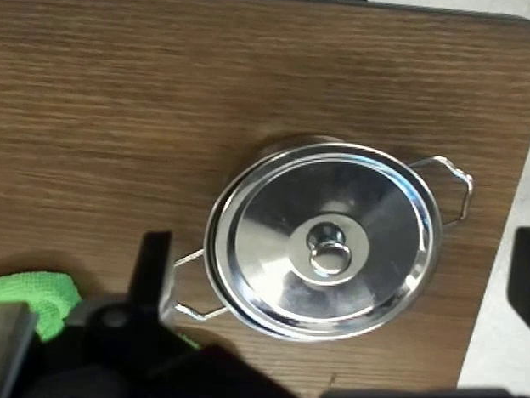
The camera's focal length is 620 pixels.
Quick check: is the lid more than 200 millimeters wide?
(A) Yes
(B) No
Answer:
(B) No
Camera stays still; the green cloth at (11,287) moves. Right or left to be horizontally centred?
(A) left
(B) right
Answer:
(B) right
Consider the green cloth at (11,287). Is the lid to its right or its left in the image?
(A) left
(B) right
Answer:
(B) right
